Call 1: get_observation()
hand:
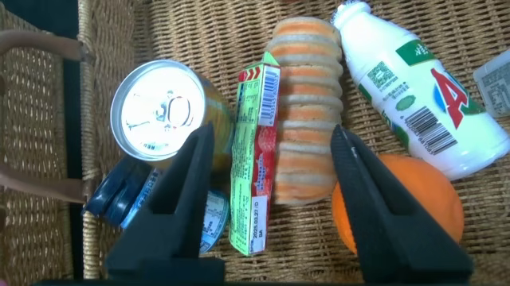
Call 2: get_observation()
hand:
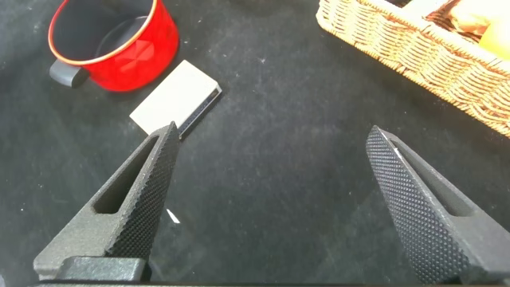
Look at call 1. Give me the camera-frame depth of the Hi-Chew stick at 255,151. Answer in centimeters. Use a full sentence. The distance from the camera to the Hi-Chew stick at 255,151 is 17.0 cm.
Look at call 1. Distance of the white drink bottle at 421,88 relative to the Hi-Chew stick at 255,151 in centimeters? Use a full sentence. A string stretched from the Hi-Chew stick at 255,151 to the white drink bottle at 421,88 would measure 11.5 cm.
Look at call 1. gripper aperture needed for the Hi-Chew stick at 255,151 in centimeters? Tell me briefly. In reality, the Hi-Chew stick at 255,151 is 3.1 cm wide.
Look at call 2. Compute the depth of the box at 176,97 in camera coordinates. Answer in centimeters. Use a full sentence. From the lens, the box at 176,97 is about 30.2 cm away.
